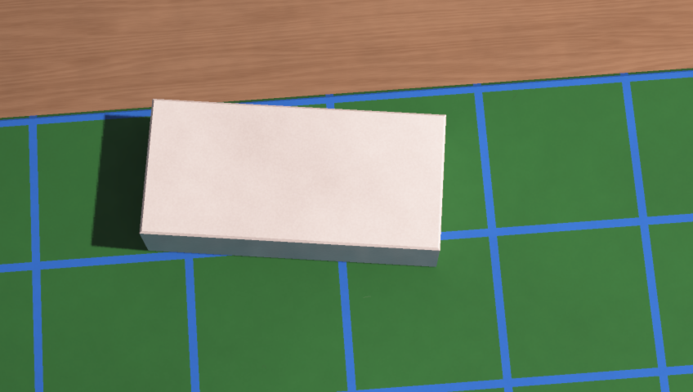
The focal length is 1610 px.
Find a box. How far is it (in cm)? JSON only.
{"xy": [293, 182], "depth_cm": 58.1}
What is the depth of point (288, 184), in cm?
58.1
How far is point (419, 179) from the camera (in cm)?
58.2
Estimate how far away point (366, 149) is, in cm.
58.5
